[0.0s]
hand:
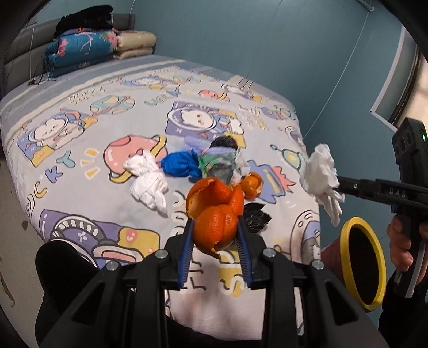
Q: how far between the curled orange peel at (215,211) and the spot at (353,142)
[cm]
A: 111.4
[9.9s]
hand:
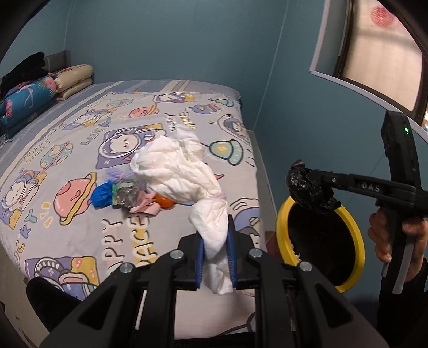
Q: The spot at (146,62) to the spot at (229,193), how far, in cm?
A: 175.3
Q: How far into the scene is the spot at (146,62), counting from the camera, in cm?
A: 130.3
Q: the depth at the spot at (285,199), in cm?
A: 92.4
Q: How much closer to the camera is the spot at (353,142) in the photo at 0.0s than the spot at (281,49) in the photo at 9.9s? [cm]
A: 32.0
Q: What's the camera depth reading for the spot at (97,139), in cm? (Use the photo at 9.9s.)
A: 51.7
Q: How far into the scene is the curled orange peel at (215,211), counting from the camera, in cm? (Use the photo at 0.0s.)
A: 10.7
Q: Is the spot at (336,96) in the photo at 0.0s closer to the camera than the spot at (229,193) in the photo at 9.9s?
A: No.
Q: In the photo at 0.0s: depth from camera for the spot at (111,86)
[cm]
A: 56.7
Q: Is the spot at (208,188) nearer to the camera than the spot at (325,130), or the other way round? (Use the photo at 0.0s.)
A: spot at (208,188)
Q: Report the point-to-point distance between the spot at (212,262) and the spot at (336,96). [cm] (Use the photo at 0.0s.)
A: 172.8
